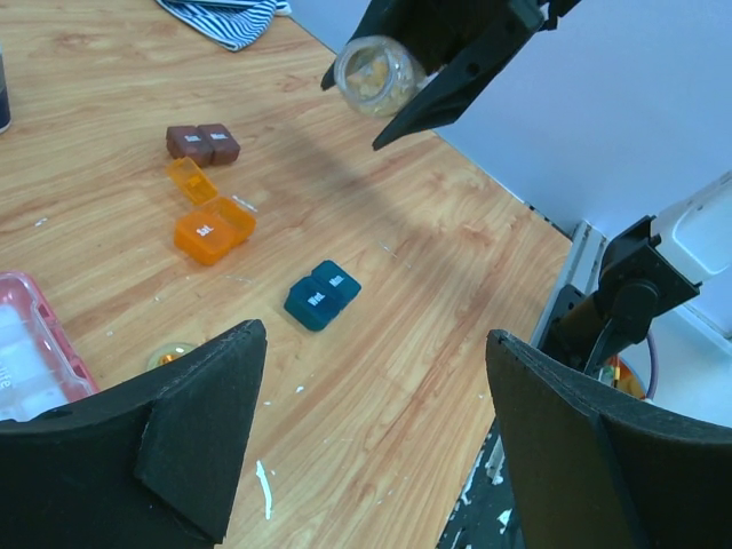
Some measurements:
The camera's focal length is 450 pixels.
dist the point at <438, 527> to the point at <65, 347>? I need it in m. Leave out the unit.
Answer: 0.260
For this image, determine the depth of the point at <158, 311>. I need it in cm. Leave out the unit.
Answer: 31.0
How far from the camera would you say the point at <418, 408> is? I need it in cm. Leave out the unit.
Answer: 35.4
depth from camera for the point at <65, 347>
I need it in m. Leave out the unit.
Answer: 0.253
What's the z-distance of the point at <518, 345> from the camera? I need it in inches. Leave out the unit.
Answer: 4.7
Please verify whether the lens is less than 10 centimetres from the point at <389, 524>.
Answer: No
